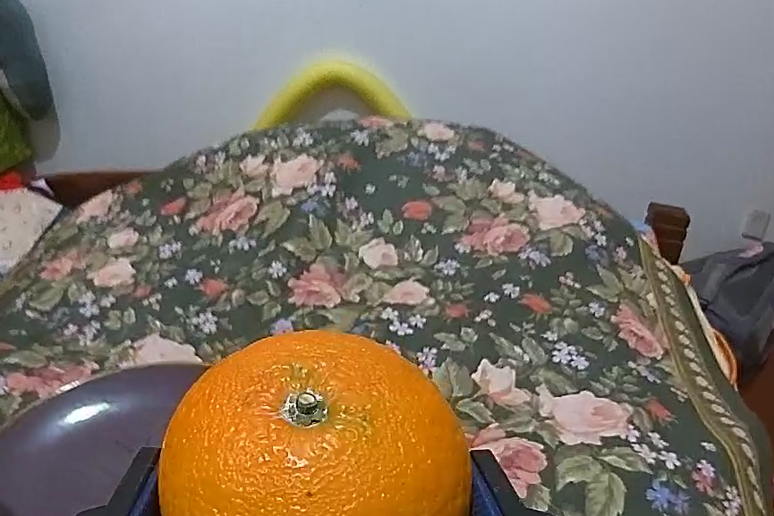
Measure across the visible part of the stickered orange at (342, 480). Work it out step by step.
Real size ≈ 5.7 cm
Opposite edges: (158, 480), (470, 480)
Apparent size = 470 - 158 = 312 px
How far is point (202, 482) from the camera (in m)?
0.09
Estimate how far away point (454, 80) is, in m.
1.24
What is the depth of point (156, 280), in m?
0.46
